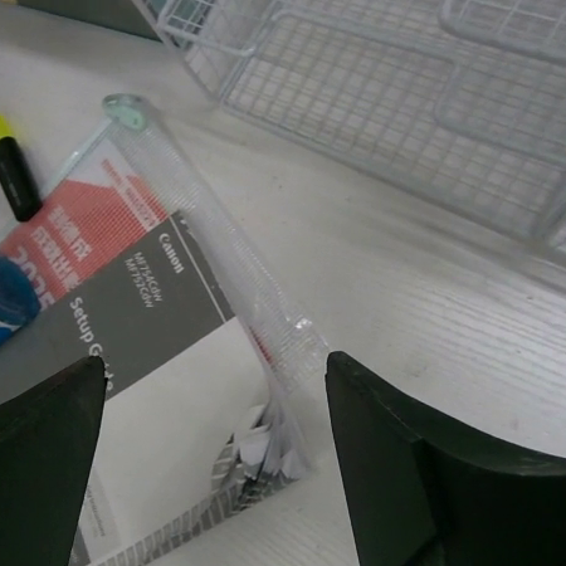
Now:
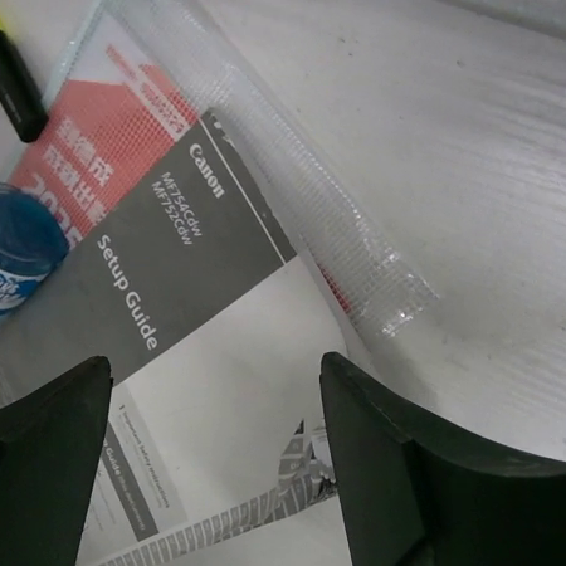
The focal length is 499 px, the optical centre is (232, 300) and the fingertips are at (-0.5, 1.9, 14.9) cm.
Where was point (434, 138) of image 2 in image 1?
[332, 245]
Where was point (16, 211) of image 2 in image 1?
[3, 271]
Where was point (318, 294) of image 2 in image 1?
[250, 347]
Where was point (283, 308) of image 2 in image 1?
[221, 358]
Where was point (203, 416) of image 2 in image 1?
[145, 448]
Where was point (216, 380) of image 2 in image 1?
[161, 416]
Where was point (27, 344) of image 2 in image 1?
out of view
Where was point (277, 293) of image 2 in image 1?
[216, 346]
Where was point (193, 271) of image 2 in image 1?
[150, 327]
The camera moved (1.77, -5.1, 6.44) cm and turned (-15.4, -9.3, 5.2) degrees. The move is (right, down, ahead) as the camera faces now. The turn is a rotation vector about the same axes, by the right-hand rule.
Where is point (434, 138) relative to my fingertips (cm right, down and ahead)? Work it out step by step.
Match in image 1: (332, 245)
Lens distortion: small
With the camera's turn undone = (332, 245) rotated by (15.4, 9.3, -5.2) degrees = (419, 81)
Shift in y = 81 - 138 = -57 px
Pixels from centre = 81 - 300 = -219 px
Depth = (focal length × move down - pixels from centre × move ahead) / shift = (499 × (-5.1) - (-219) × 6.44) / (-57) = (-2544.9 - (-1410.36)) / (-57) = -1134.54 / (-57) = 19.9 cm
Right of the camera = (x - centre x) × depth / focal length = (434 - 232) × 19.9 / 499 = 8.1 cm
Down from the camera = (y - centre y) × depth / focal length = (138 - 300) × 19.9 / 499 = -6.5 cm
From the fingertips = (right, down, depth) - fingertips = (8.1, -6.5, 19.9) - (-0.5, 1.9, 14.9) = (8.6, -8.4, 5.0) cm
Would the fingertips close on that exact spot? no
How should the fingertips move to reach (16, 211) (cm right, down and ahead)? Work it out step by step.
Match in image 1: (3, 271)
Lens distortion: small
With the camera's turn undone = (3, 271) rotated by (15.4, 9.3, -5.2) degrees = (80, 154)
Shift in x = 80 - 16 = 64 px
Pixels from centre = 80 - 232 = -152 px
Depth = (focal length × move right - pixels from centre × move ahead) / shift = (499 × 1.77 - (-152) × 6.44) / 64 = (883.23 - (-978.88)) / 64 = 1862.11 / 64 = 29.1 cm
Right of the camera = (x - centre x) × depth / focal length = (16 - 232) × 29.1 / 499 = -12.6 cm
Down from the camera = (y - centre y) × depth / focal length = (211 - 300) × 29.1 / 499 = -5.2 cm
From the fingertips = (right, down, depth) - fingertips = (-12.6, -5.2, 29.1) - (-0.5, 1.9, 14.9) = (-12.1, -7.1, 14.2) cm
Would the fingertips close on that exact spot? no
